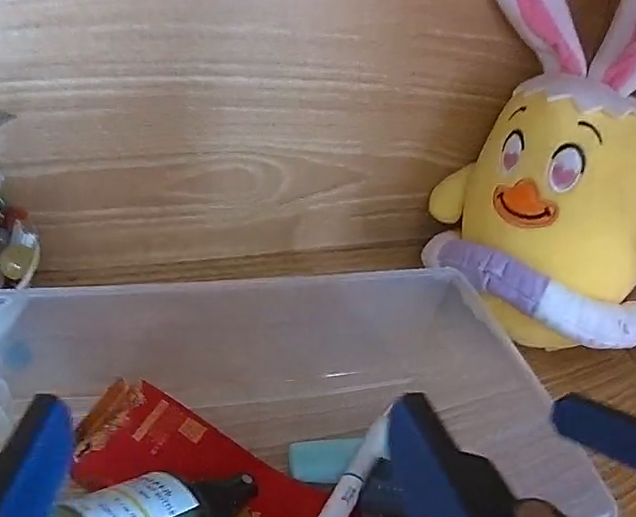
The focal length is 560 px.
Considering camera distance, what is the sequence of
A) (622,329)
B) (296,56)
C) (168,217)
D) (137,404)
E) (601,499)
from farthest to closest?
1. (168,217)
2. (296,56)
3. (622,329)
4. (137,404)
5. (601,499)

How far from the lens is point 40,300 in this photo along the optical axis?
21.8 centimetres

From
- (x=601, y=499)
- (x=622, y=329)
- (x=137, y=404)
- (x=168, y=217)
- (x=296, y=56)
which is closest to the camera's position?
(x=601, y=499)

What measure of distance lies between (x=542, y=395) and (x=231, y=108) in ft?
0.775

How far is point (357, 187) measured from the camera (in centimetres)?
39.9

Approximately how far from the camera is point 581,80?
1.052ft

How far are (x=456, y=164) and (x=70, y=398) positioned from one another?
0.321 m

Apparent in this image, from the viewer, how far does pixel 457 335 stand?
29.3 cm

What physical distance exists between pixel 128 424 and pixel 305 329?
103 millimetres

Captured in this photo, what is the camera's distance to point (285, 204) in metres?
0.384

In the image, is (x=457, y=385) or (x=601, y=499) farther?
(x=457, y=385)

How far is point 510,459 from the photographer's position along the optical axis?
0.812 feet

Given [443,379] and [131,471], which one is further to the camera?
[443,379]

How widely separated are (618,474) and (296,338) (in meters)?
0.225

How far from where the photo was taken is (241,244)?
387mm

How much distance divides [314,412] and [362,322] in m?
0.055

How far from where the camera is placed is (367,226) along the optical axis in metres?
0.424

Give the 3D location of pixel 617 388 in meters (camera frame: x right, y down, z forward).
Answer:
(0.224, 0.093, 0.358)

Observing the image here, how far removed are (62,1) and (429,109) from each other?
0.829 feet

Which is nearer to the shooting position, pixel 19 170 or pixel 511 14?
pixel 19 170

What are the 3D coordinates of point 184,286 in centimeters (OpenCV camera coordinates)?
(-5.9, 1.3, 24.1)

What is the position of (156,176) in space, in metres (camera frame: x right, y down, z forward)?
(-0.100, -0.052, 0.331)

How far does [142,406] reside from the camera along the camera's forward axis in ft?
0.762
